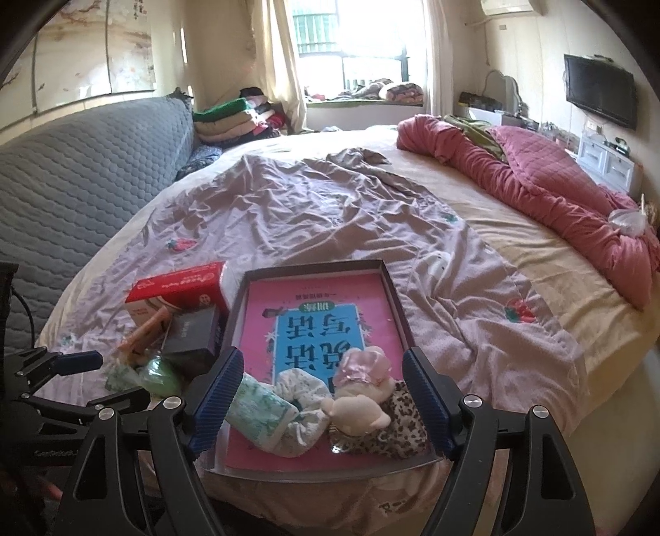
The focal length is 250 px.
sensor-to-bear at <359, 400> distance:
21.0 cm
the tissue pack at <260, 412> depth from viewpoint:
20.8 cm
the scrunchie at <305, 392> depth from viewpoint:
25.3 cm
